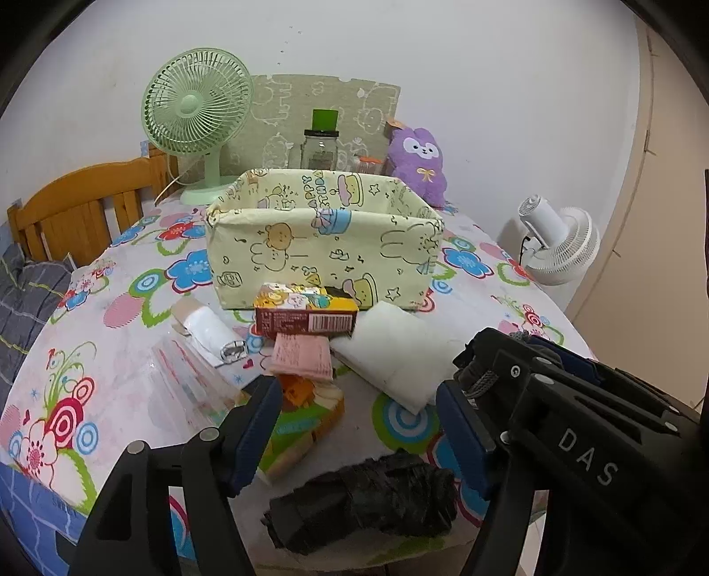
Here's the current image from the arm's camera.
What's the distance from my viewpoint to point x=261, y=174 in metres?
=> About 0.291 m
Which one's further back, point x=301, y=461 or point x=201, y=419?
=> Point x=301, y=461
Depth of point x=185, y=340 from the viewer in metres?
=> About 0.205 m
Work out how far point x=298, y=239 is from the camera's viewpoint. [metres]
=> About 0.202 m
how about point x=512, y=493, is it farther than 0.12 m from the camera
(yes/no)
=> No
I want to know how far point x=501, y=491 is from the camera. [metres]
=> About 0.052 m
